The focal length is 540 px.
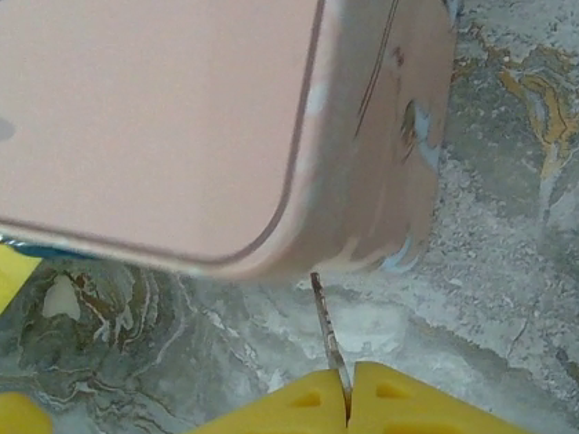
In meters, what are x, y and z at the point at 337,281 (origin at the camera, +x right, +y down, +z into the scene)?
(0.015, 0.021, 0.172)

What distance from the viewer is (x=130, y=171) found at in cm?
10.2

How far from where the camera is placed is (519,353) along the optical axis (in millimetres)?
144

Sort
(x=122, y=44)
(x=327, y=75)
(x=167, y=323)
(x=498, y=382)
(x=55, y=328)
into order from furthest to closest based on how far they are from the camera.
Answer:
(x=55, y=328) > (x=167, y=323) > (x=498, y=382) > (x=122, y=44) > (x=327, y=75)

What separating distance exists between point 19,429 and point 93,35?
0.084 meters

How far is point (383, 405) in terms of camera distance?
7.7 cm

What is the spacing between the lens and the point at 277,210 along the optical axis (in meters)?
0.086

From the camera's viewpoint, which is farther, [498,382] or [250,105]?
[498,382]

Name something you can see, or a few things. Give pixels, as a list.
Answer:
- key (328,324)

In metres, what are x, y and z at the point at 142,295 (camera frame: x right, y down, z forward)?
(-0.055, 0.029, 0.210)

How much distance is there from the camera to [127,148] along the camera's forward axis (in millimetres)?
104

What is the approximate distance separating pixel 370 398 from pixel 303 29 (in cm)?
5.9

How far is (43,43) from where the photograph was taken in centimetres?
12.1

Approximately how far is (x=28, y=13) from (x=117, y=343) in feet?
0.424

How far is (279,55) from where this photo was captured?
0.294 feet

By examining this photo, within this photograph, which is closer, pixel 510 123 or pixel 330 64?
pixel 330 64

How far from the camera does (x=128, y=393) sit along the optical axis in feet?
0.680

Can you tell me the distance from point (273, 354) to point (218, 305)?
0.027m
